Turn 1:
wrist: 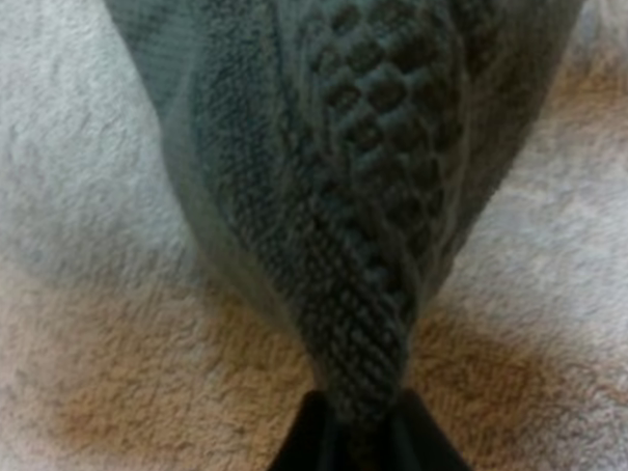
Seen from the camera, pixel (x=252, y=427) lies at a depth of 16.8 centimeters.
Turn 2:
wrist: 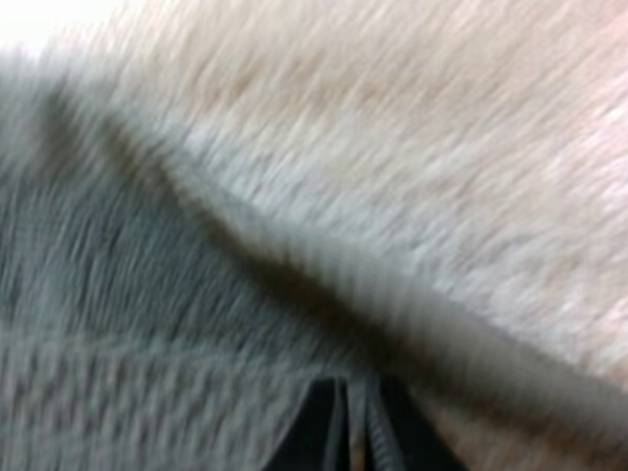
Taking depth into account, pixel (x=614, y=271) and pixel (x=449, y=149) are 4.2 centimeters apart.
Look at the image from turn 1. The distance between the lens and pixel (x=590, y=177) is 15.1 centimeters.
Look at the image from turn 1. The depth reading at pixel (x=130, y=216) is 16.3 centimeters.
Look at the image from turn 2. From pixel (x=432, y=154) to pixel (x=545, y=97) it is 2.6 centimeters.
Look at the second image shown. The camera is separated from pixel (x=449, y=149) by 13.4 centimeters.
